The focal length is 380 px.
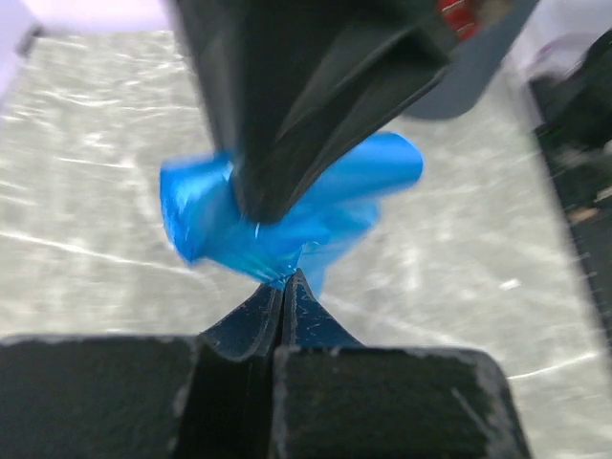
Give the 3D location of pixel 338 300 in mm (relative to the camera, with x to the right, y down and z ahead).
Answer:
(35, 71, 387)

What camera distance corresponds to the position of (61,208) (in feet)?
1.47

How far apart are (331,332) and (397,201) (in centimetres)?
36.9

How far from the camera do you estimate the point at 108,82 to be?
0.53 meters

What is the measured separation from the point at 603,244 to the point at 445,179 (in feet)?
0.59

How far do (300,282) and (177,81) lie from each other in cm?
50.0

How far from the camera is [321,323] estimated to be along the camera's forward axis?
90 millimetres

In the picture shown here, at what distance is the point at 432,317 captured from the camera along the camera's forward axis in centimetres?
37.7

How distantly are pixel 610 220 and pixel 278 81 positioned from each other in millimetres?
471

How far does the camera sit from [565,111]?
1.479 ft

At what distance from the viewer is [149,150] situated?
0.48m

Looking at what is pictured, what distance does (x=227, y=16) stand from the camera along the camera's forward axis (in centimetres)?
7.0

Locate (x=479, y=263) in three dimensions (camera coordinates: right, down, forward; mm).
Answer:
(187, 34, 399)

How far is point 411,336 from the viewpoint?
37.0 centimetres

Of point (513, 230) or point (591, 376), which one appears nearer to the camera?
point (591, 376)

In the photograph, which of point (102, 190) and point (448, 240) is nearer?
point (448, 240)

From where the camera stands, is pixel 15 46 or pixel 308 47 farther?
pixel 15 46
